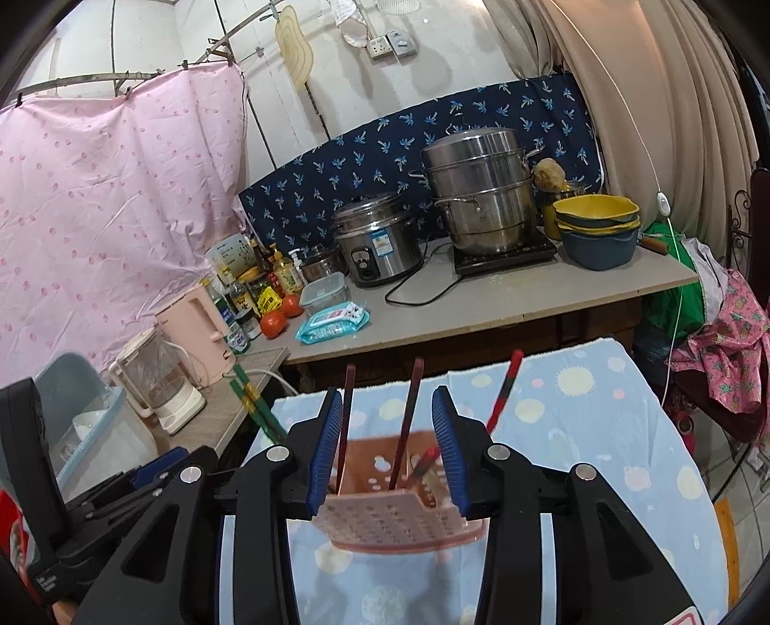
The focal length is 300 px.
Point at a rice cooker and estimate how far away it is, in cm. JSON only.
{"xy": [375, 235], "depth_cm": 84.0}
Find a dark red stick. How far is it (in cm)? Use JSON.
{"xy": [517, 356], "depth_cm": 21.6}
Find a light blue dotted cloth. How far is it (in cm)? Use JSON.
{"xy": [578, 404], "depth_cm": 35.5}
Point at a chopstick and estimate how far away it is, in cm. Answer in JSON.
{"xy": [418, 368], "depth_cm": 23.5}
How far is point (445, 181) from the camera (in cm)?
68.3
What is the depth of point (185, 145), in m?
0.784
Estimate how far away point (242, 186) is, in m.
1.168
